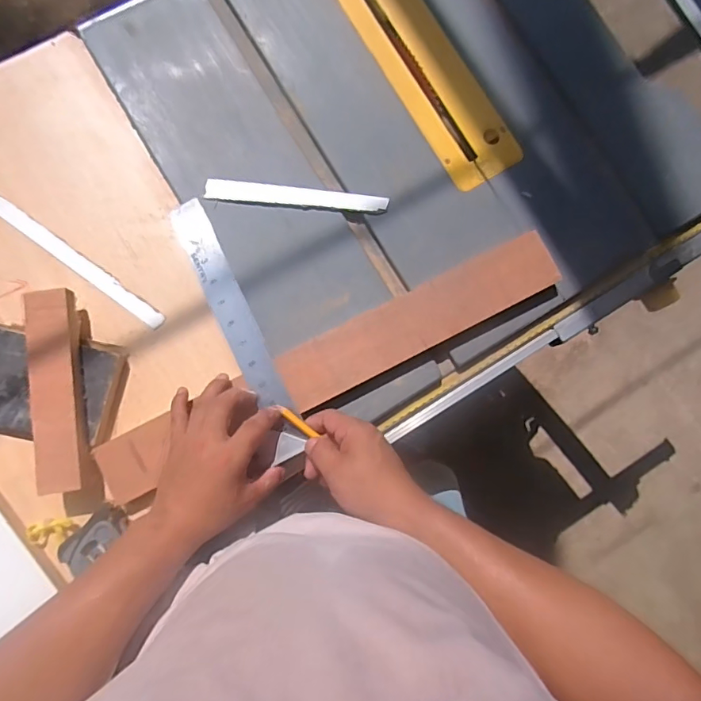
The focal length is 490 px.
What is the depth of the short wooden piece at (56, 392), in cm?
49.0
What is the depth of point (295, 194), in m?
0.562
